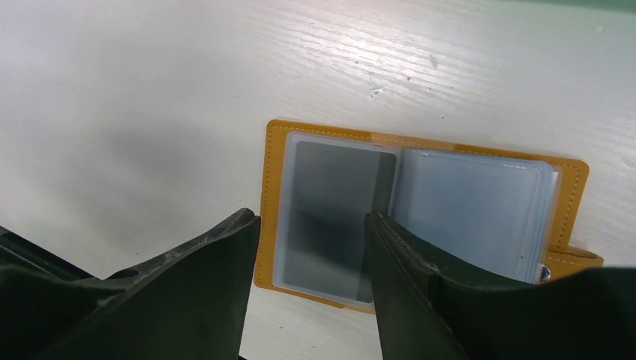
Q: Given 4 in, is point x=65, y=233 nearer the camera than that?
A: No
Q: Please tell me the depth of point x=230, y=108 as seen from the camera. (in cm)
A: Roughly 19.5 cm
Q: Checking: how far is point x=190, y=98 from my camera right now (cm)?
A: Roughly 20.1 cm
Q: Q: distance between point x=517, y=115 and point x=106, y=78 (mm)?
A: Roughly 249 mm
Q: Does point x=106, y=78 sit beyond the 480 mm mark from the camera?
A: No
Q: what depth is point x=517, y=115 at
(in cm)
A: Roughly 15.5 cm
